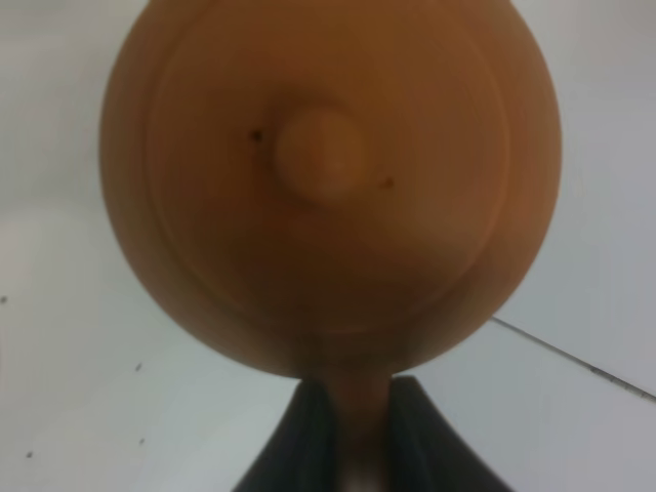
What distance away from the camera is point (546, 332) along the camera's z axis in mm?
463

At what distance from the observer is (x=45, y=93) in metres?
0.185

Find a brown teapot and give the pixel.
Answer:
[328, 185]

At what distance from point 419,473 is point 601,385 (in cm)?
42.7

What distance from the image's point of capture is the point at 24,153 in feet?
0.618

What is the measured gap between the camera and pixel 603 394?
462 millimetres

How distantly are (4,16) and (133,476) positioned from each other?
25.9 centimetres

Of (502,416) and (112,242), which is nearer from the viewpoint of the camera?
(112,242)

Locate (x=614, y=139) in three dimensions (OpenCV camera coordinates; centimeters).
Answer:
(18.1, -6.8, 40.3)

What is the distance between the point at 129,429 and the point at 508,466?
1.025 ft

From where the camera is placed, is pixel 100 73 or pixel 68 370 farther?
pixel 68 370

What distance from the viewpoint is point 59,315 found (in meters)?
0.235

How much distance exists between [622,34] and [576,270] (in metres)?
0.157

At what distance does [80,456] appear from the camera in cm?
28.9

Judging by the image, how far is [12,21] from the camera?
0.166 metres

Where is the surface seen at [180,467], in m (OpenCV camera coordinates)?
(-0.094, 0.139, 0.395)

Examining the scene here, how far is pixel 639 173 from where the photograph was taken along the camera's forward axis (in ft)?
1.338

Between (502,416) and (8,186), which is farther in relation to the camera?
(502,416)
